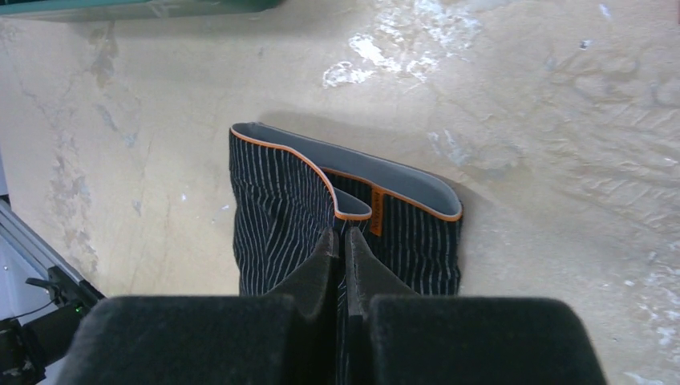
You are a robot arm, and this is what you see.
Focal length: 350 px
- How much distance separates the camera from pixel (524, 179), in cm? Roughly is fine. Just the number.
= 17
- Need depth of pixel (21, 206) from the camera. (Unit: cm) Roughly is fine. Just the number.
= 54
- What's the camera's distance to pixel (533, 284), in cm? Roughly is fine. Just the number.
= 18
